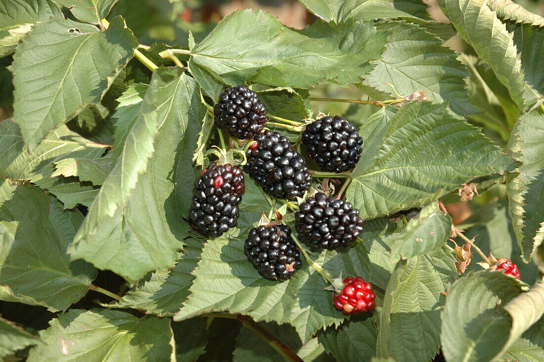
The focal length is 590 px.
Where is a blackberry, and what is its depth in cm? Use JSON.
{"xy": [216, 199], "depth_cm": 20.2}
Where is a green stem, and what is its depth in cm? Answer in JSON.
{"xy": [260, 334], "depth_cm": 23.5}
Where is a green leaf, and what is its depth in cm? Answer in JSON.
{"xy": [153, 190], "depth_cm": 21.4}
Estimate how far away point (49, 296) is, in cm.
22.3
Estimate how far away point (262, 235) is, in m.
0.204
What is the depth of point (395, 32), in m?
0.258
